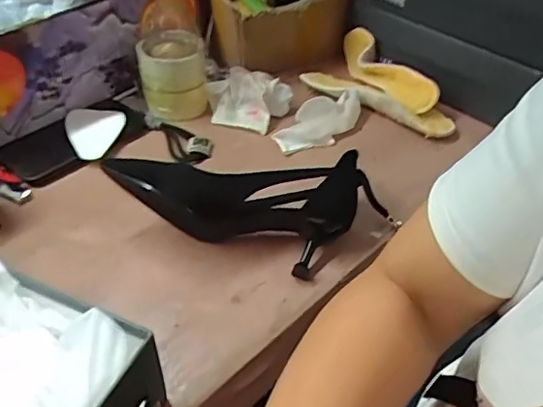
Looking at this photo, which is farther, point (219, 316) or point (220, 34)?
point (220, 34)

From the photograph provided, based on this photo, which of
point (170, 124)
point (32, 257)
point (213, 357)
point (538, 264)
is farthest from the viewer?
point (170, 124)

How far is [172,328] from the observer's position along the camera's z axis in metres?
0.485

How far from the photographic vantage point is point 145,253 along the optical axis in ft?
1.817

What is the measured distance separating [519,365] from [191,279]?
331mm

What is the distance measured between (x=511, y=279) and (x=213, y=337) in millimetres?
271

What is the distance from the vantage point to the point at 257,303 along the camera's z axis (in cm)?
51.0

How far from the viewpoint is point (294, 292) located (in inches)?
20.57

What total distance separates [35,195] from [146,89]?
0.201 meters

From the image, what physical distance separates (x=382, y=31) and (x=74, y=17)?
1.393 ft

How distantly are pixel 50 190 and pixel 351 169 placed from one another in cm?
34.0

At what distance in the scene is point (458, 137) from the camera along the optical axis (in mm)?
715

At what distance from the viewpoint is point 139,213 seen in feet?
1.961

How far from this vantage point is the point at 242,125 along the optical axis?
0.723 m

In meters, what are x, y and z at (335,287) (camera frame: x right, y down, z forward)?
(0.063, 0.081, 0.531)

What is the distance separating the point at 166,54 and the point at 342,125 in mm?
255

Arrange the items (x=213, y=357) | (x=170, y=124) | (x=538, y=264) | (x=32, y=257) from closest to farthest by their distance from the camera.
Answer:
(x=538, y=264) < (x=213, y=357) < (x=32, y=257) < (x=170, y=124)

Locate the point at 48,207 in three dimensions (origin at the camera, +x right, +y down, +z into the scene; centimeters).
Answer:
(-24.9, 0.5, 61.0)

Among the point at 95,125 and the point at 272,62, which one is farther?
the point at 272,62

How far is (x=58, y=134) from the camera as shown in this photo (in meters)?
0.707

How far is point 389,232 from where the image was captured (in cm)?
58.6

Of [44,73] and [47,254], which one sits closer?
[47,254]

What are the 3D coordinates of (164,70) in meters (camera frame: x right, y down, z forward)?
(-0.132, -0.164, 0.671)
